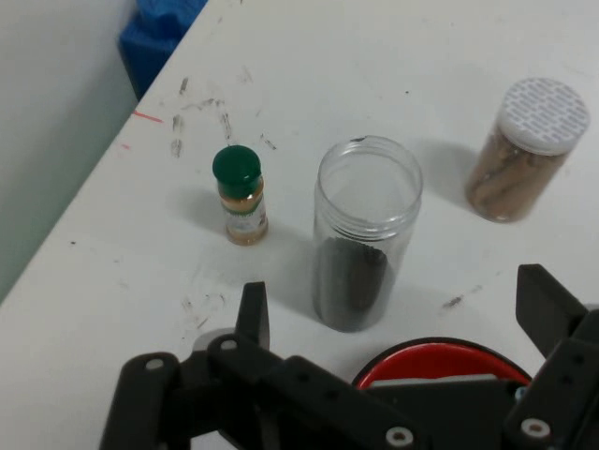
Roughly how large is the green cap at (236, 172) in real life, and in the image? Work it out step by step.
True size ≈ 4.0 cm
Opposite edges: (236, 145), (236, 198)
Apparent size = 198 - 145 = 53 px
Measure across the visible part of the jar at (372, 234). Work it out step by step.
True size ≈ 6.0 cm
Opposite edges: (313, 228), (409, 239)
Apparent size = √((409 - 313)² + (239 - 228)²) = 97 px
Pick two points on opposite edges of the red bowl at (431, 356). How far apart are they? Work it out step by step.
True size ≈ 9.7 cm
Opposite edges: (368, 364), (509, 360)
Apparent size = √((509 - 368)² + (364 - 360)²) = 141 px
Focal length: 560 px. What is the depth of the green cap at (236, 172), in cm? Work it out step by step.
Distance from the camera = focal length × true size / apparent size = 560 × 4.0 / 53 = 42.3 cm
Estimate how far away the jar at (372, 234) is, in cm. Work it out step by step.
Distance from the camera = focal length × true size / apparent size = 560 × 6.0 / 97 = 34.6 cm
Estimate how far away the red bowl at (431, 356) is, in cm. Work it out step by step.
Distance from the camera = focal length × true size / apparent size = 560 × 9.7 / 141 = 38.5 cm
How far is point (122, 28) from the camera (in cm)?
76.7
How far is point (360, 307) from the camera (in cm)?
41.5
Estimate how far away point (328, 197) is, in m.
0.327
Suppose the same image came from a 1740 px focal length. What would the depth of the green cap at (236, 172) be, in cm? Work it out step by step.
Distance from the camera = focal length × true size / apparent size = 1740 × 4.0 / 53 = 131.3 cm
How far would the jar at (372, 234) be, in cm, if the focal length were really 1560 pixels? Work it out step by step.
Distance from the camera = focal length × true size / apparent size = 1560 × 6.0 / 97 = 96.5 cm
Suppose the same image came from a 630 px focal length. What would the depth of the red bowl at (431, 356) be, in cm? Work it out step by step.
Distance from the camera = focal length × true size / apparent size = 630 × 9.7 / 141 = 43.3 cm
